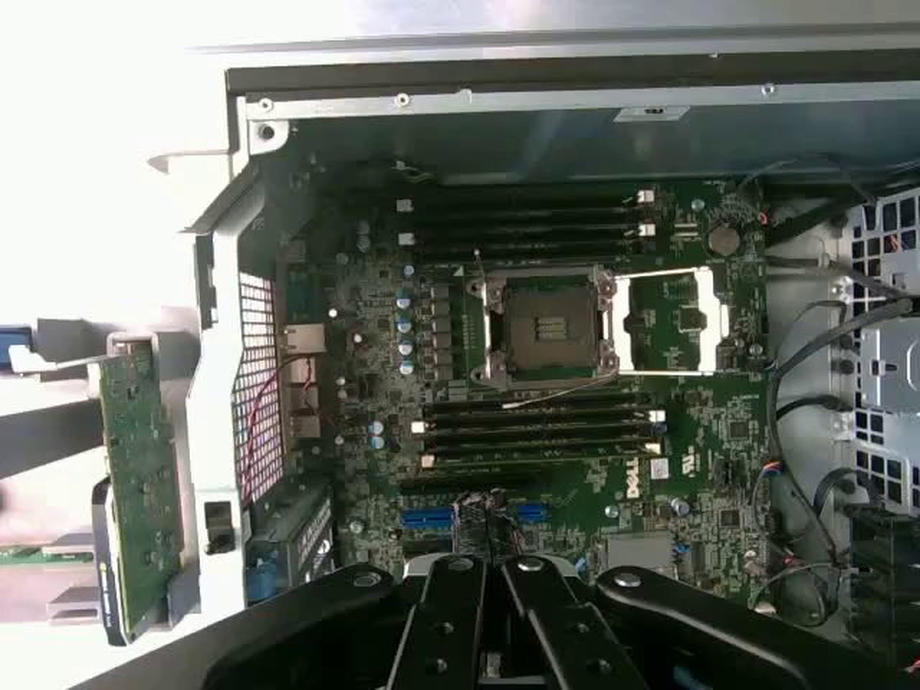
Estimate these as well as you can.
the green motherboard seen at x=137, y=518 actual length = 15 cm
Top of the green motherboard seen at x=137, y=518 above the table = 8 cm
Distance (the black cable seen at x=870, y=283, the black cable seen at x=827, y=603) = 20 cm
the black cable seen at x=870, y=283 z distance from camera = 35 cm
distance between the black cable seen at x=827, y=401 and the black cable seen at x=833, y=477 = 5 cm
